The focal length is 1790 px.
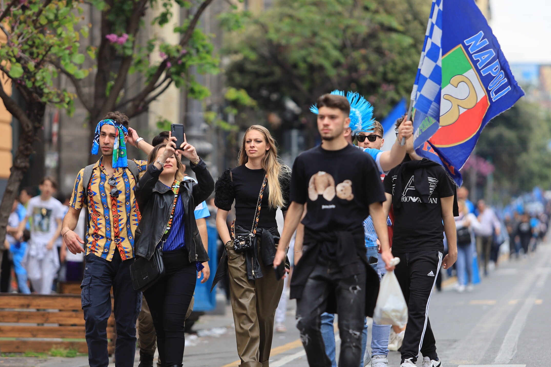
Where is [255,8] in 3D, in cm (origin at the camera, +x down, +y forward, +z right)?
(-582, 5934, -65)

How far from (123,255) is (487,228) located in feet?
106

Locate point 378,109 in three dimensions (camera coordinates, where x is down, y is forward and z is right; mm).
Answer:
(-2014, 48578, 2805)

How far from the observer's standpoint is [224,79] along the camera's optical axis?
5386 cm

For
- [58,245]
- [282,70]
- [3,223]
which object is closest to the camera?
[3,223]

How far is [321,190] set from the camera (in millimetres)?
10680

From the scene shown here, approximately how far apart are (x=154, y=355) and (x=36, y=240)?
10.4 m

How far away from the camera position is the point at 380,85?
48574 mm

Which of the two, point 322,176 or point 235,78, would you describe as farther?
point 235,78

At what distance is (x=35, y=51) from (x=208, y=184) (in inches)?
238

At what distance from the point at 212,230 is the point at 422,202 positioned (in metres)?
12.1

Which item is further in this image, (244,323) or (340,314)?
(244,323)

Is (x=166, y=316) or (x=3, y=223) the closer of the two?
(x=166, y=316)

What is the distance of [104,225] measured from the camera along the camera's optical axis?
12.3 m

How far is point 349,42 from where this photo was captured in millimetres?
47881

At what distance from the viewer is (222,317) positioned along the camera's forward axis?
27061 millimetres

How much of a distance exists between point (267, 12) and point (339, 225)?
38.8 m

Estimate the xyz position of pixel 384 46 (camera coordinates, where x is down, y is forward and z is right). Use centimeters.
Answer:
(-363, 4729, 290)

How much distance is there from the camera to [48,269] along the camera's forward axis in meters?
25.4

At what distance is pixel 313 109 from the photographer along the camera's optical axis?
13176mm

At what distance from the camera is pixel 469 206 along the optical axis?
38090 mm

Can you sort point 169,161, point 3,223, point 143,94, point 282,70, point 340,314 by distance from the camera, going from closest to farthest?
1. point 340,314
2. point 169,161
3. point 3,223
4. point 143,94
5. point 282,70

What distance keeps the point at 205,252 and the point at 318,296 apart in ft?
6.99
